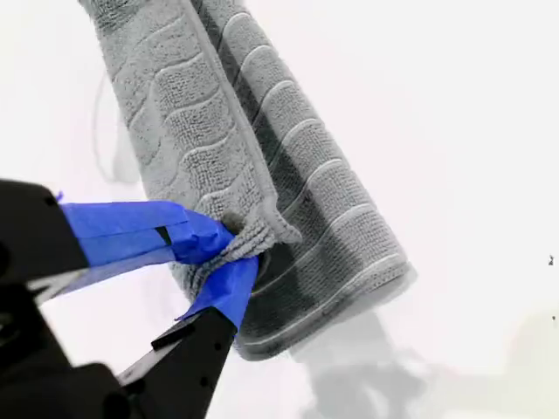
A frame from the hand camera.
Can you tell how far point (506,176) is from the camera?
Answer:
Approx. 0.149 meters
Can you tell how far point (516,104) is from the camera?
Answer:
Approx. 0.148 meters
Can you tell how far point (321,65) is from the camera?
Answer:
Approx. 0.196 meters
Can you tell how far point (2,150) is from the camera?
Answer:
Approx. 0.431 meters
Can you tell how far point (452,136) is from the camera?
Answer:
Approx. 0.162 meters
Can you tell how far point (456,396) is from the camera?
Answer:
Approx. 0.157 meters
